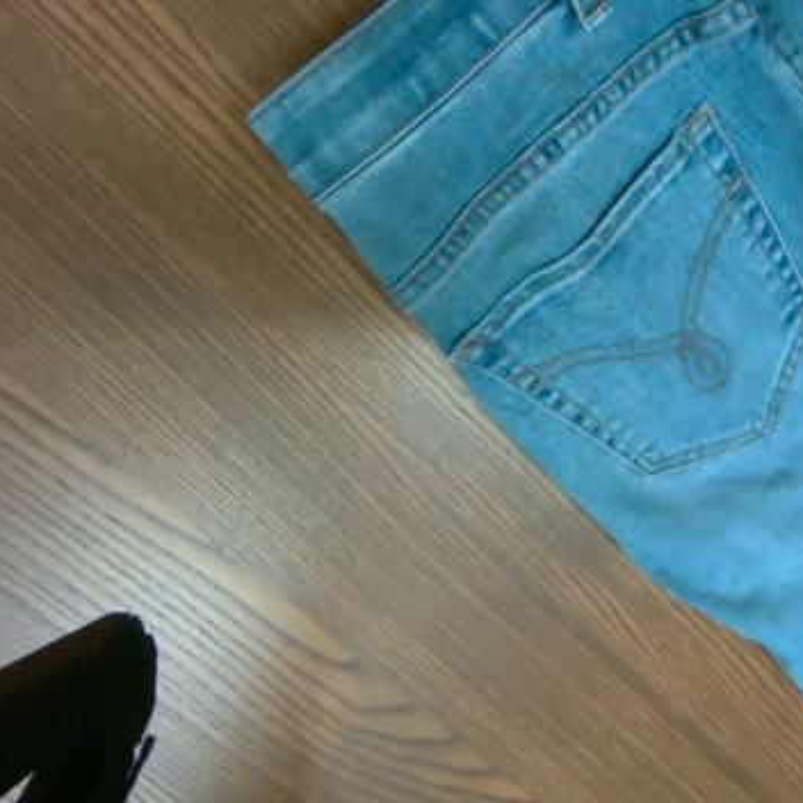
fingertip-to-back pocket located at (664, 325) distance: 9.5 in
